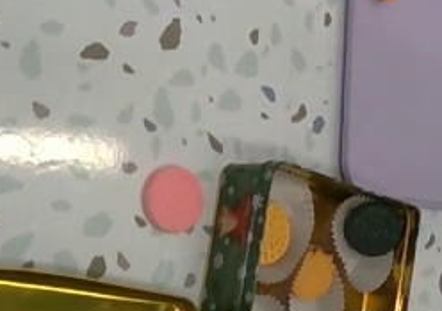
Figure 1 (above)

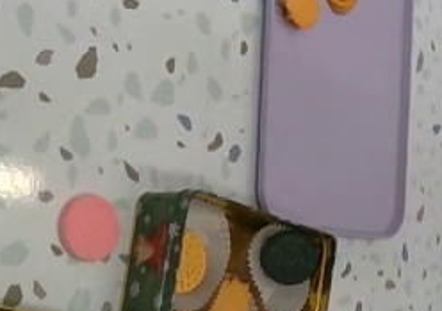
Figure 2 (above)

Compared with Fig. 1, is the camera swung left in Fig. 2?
no
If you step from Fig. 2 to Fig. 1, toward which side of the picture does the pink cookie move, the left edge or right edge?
right edge
